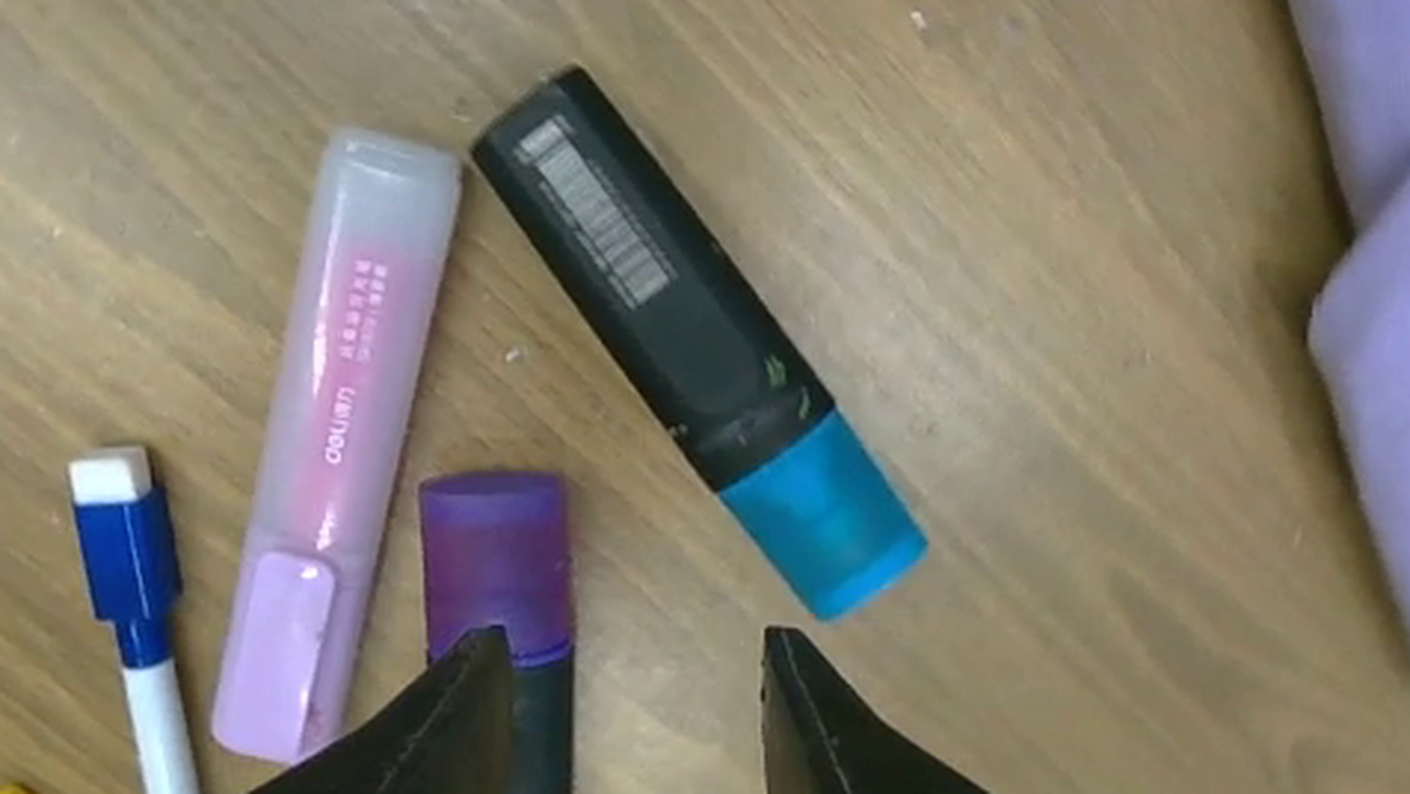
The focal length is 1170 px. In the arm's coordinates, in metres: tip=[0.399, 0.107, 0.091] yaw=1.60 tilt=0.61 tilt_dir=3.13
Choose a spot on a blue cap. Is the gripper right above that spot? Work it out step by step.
Blue cap: pixel (822, 508)
Spot straight below the gripper: (634, 502)
Gap right in the picture ≈ 0.032 m
Gap up in the picture ≈ 0.004 m
Picture right, in the arm's axes = (cos(yaw), sin(yaw)) = (cos(1.60), sin(1.60)) = (-0.029, 1.000)
Picture up, in the arm's axes = (-sin(yaw), cos(yaw)) = (-1.000, -0.029)
Move = gap right · picture right + gap up · picture up = 0.032 · (-0.029, 1.000) + 0.004 · (-1.000, -0.029) = (-0.005, 0.032) m
Target = tip + move = (0.399, 0.107) + (-0.005, 0.032) = (0.394, 0.139) m
Distance to move = √((-0.005)² + 0.032²) = 0.032 m
Lined up (within 0.02 m)? 0.032 ≥ 0.02, so no
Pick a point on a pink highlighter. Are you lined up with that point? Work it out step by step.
Pink highlighter: pixel (380, 235)
Spot straight below the gripper: (634, 502)
Gap right in the picture ≈ -0.042 m
Gap up in the picture ≈ 0.050 m
Picture right, in the arm's axes = (cos(yaw), sin(yaw)) = (cos(1.60), sin(1.60)) = (-0.029, 1.000)
Picture up, in the arm's axes = (-sin(yaw), cos(yaw)) = (-1.000, -0.029)
Move = gap right · picture right + gap up · picture up = -0.042 · (-0.029, 1.000) + 0.050 · (-1.000, -0.029) = (-0.049, -0.043) m
Target = tip + move = (0.399, 0.107) + (-0.049, -0.043) = (0.350, 0.064) m
Distance to move = √((-0.049)² + (-0.043)²) = 0.065 m
Lined up (within 0.02 m)? 0.065 ≥ 0.02, so no
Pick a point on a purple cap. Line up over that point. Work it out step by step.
Purple cap: pixel (490, 522)
Spot straight below the gripper: (634, 502)
Gap right in the picture ≈ -0.026 m
Gap up in the picture ≈ 0.001 m
Picture right, in the arm's axes = (cos(yaw), sin(yaw)) = (cos(1.60), sin(1.60)) = (-0.029, 1.000)
Picture up, in the arm's axes = (-sin(yaw), cos(yaw)) = (-1.000, -0.029)
Move = gap right · picture right + gap up · picture up = -0.026 · (-0.029, 1.000) + 0.001 · (-1.000, -0.029) = (0.000, -0.026) m
Target = tip + move = (0.399, 0.107) + (0.000, -0.026) = (0.399, 0.081) m
Distance to move = √(0.000² + (-0.026)²) = 0.026 m
Lined up before the move (within 0.02 m)? 0.026 ≥ 0.02, so no
